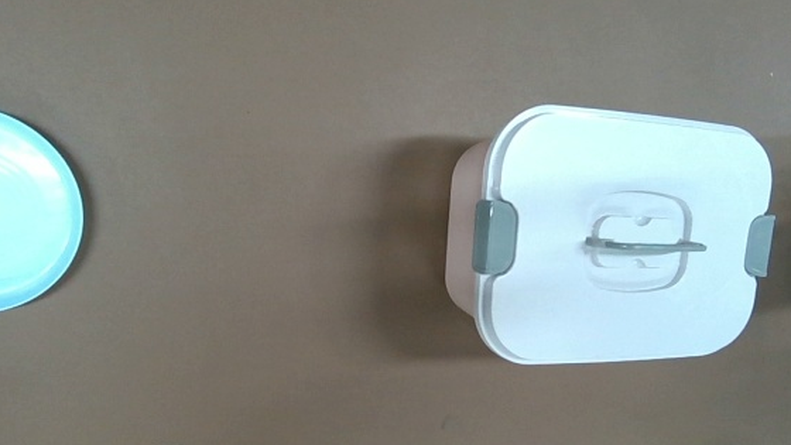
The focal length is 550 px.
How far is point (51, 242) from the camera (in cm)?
51.2
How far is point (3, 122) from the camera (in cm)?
48.1
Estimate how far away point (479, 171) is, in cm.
52.2
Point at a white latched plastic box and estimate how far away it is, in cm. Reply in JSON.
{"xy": [625, 230], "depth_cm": 51.9}
